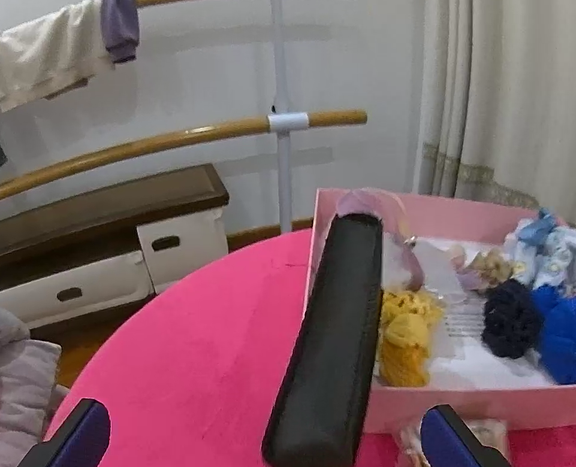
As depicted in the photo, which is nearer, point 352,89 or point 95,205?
point 95,205

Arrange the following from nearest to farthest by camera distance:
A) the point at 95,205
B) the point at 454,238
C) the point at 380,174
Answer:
the point at 454,238 < the point at 95,205 < the point at 380,174

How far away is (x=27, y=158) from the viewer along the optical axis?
3.605 ft

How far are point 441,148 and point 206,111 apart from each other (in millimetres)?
911

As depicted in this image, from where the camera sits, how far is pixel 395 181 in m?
1.743

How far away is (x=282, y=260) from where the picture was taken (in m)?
0.341

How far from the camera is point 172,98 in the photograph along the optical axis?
121.2cm

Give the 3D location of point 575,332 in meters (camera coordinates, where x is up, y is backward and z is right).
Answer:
(-0.059, -0.199, 0.206)

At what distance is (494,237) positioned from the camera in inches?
13.79

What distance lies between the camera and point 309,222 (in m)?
1.709

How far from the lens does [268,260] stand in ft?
1.130

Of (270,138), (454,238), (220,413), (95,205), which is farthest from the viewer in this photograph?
(270,138)

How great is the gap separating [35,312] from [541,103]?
1797 millimetres

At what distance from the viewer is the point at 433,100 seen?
1.371 m

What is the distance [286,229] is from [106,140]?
28.82 inches

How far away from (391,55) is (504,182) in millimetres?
684

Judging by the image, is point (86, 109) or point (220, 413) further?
point (86, 109)

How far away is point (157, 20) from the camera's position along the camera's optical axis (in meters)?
1.042

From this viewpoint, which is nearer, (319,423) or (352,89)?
(319,423)

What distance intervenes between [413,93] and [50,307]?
5.484 ft

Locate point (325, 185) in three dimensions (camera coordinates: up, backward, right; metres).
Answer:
(0.214, -1.632, 0.164)

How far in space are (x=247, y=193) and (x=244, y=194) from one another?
13mm

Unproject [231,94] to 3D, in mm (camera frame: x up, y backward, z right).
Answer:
(511, -1278, -195)
